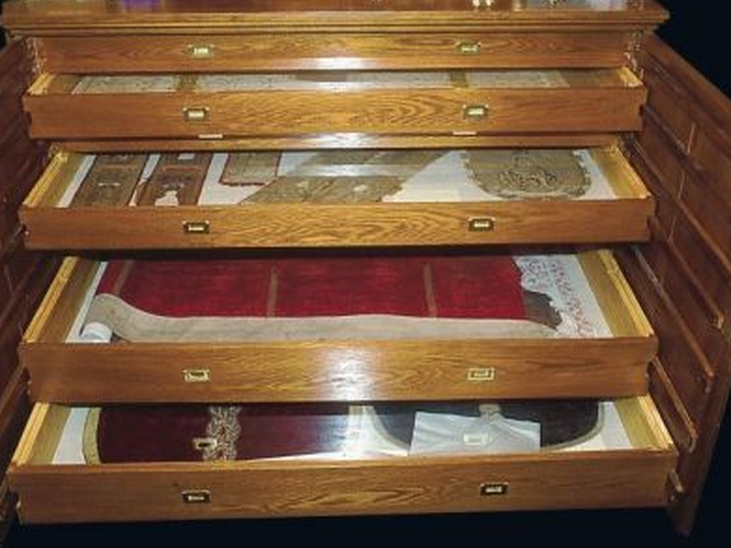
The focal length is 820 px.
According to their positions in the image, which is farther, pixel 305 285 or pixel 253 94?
pixel 305 285

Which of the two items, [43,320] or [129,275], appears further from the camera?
[129,275]

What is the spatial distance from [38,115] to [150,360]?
808mm

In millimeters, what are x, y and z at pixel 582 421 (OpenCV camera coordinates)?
(748, 508, 2868)

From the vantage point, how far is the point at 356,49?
247cm

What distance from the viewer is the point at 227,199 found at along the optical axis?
2.62m

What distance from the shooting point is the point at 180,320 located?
112 inches

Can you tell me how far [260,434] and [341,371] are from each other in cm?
51

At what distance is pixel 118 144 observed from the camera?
2.58 m

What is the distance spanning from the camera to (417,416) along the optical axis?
291cm

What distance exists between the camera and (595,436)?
2796 millimetres

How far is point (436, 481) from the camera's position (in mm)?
2495

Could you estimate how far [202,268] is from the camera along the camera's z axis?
3.15m

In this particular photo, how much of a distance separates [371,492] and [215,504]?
47 centimetres

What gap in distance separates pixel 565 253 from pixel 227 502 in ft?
5.31

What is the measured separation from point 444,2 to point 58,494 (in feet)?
6.12

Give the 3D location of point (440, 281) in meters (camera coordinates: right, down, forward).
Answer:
(0.28, 0.03, 3.06)

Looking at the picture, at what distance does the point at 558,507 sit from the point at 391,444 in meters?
0.58

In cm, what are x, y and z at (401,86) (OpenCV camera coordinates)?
(11, -59, 256)

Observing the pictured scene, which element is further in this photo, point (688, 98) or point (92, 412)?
point (92, 412)

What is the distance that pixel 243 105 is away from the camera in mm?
2427
